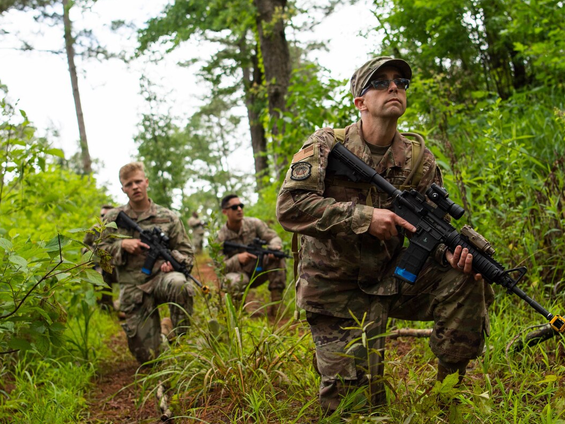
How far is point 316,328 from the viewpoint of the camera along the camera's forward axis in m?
3.50

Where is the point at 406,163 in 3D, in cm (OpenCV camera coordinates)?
(67, -27, 355)

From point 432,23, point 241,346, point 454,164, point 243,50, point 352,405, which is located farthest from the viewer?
point 243,50

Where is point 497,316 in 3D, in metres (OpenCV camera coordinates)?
(1.35, 0.65, 4.19)

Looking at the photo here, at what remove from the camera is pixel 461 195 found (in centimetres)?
531

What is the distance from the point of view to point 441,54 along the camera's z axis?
24.3 feet

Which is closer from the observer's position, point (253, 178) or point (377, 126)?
point (377, 126)

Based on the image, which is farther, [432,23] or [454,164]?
[432,23]

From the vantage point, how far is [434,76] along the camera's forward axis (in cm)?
650

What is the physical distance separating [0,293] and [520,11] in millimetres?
5476

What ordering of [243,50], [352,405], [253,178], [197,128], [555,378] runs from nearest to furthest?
[555,378] → [352,405] → [243,50] → [253,178] → [197,128]

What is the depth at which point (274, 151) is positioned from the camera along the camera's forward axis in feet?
27.9

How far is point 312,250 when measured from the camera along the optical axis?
3.55m

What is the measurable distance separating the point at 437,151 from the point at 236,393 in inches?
120

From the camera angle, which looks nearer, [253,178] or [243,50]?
[243,50]

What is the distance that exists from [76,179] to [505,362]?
19.3ft

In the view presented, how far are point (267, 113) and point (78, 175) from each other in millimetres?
2861

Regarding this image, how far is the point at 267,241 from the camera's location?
7.89 metres

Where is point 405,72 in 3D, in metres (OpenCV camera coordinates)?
(0.66, -0.76, 3.49)

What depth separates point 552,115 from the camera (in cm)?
580

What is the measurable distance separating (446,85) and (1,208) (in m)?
4.48

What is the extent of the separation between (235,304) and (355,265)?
7.65 feet

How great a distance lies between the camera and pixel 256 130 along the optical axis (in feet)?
58.8
